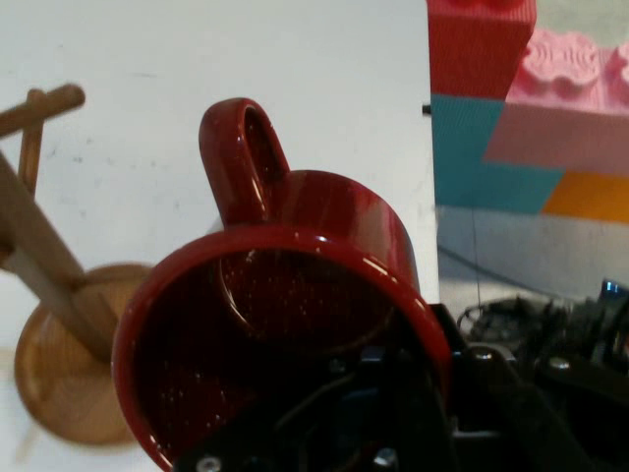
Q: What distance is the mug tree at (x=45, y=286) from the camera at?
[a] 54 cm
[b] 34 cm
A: b
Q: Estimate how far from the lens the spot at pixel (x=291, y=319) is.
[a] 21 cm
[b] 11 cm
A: a
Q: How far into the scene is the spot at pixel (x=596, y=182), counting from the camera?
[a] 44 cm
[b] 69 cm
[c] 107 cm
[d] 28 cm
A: c
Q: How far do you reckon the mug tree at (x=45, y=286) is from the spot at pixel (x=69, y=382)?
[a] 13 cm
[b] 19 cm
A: a
